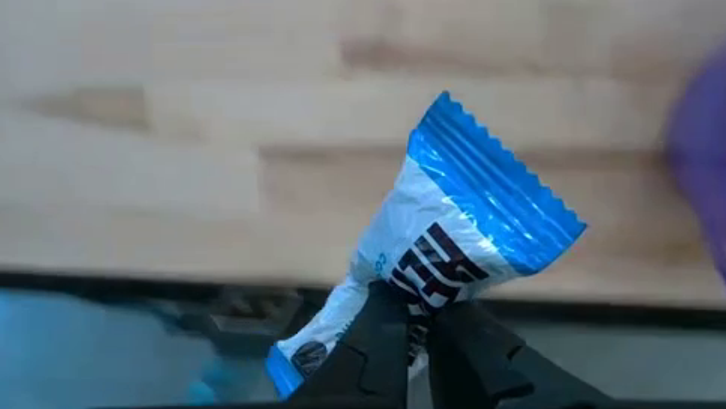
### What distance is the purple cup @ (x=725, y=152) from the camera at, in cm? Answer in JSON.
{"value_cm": 17.2}

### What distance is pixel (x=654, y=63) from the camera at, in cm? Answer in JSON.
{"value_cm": 25.3}

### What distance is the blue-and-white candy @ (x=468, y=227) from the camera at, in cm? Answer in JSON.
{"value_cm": 8.5}

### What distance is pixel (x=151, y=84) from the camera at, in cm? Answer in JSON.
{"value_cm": 31.1}

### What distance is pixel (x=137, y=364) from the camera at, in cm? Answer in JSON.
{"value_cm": 38.1}

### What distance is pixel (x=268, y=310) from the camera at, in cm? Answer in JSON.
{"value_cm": 30.4}

